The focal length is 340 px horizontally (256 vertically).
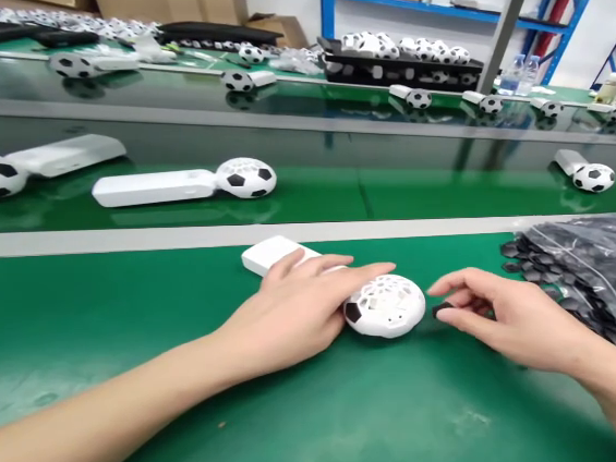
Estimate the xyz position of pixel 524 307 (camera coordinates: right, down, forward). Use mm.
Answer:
(131, 66, 188)

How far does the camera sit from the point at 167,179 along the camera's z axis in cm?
46.4

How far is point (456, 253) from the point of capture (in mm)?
366

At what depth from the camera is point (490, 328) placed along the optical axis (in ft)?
0.671

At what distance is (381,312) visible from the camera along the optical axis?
0.252 meters

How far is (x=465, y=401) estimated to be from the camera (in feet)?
0.779

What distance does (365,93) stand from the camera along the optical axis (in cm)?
104.0

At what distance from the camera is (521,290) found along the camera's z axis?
0.196 m

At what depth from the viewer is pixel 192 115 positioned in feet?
3.522

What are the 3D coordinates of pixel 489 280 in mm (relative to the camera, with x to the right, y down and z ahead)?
(122, 47, 216)

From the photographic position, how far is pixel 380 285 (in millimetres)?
265

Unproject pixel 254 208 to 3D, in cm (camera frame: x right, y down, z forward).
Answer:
(-6.5, -3.9, 49.7)
